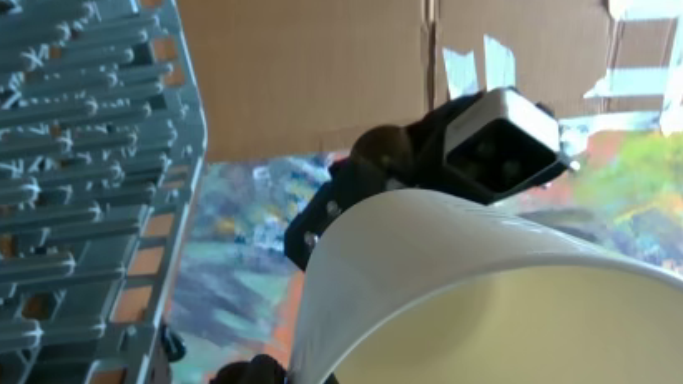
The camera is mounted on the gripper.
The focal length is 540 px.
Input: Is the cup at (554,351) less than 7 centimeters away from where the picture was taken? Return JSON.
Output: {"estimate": false}
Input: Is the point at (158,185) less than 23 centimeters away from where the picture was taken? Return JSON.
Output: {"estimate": false}
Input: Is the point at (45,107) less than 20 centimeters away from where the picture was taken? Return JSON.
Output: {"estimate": false}
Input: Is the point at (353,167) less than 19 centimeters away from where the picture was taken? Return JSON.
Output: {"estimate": false}
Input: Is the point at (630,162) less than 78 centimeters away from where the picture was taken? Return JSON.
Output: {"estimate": false}
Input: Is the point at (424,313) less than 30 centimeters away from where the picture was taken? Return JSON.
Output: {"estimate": true}
